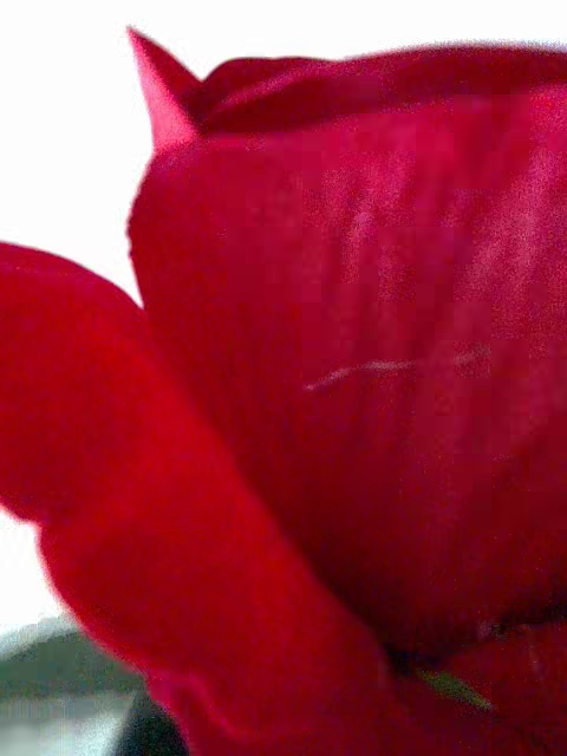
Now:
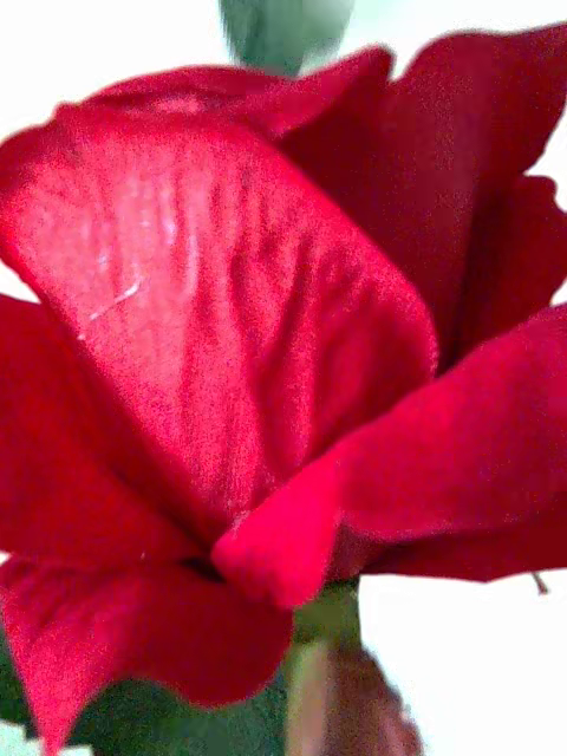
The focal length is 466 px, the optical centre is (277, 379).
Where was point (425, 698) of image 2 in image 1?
out of view
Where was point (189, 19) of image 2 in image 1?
out of view
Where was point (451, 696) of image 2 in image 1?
out of view
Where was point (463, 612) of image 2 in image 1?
out of view
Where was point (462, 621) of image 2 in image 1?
out of view
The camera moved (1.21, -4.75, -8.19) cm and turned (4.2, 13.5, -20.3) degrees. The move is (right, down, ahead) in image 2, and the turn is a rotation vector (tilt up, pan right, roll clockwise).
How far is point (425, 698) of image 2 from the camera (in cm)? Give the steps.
Same point in image 1: out of view, so can't triangulate
Depth by eye ≈ 19.0 cm
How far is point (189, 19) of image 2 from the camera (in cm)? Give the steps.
Same point in image 1: out of view, so can't triangulate
Depth by eye ≈ 16.0 cm
